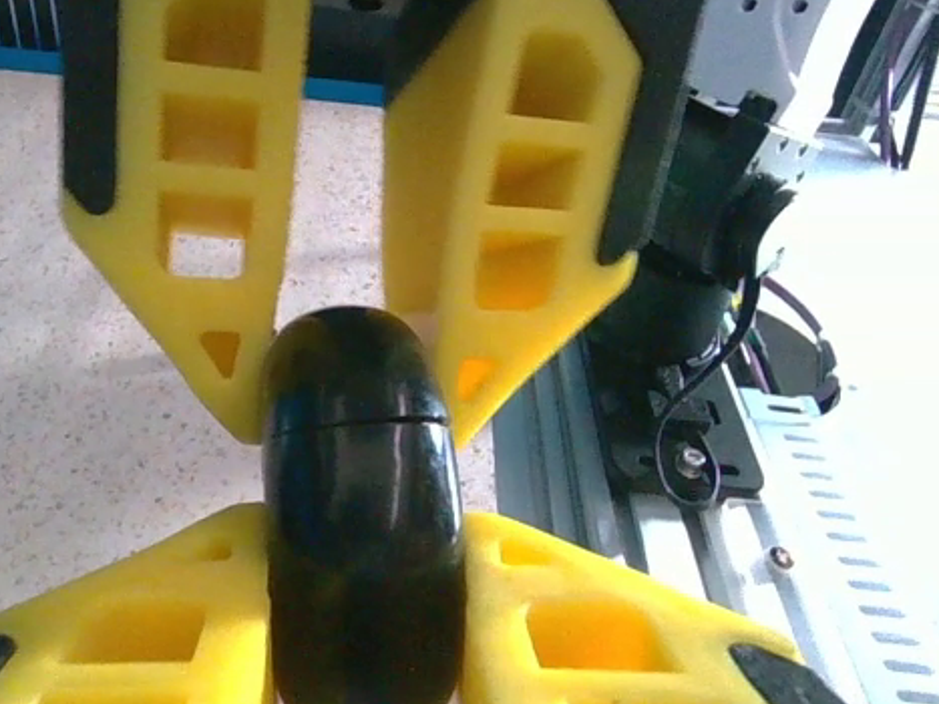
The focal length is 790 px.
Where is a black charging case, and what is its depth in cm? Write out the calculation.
Pixel: (360, 574)
Endpoints: (268, 531), (461, 523)
Apparent span = √((461 − 268)² + (531 − 523)²) = 193 px
Physical span ≈ 1.8 cm
Distance from the camera = focal length × physical span ÷ apparent span = 790 × 1.8 ÷ 193 = 7.4 cm
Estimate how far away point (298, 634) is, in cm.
7.1
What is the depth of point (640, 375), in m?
0.39
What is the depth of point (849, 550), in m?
0.33
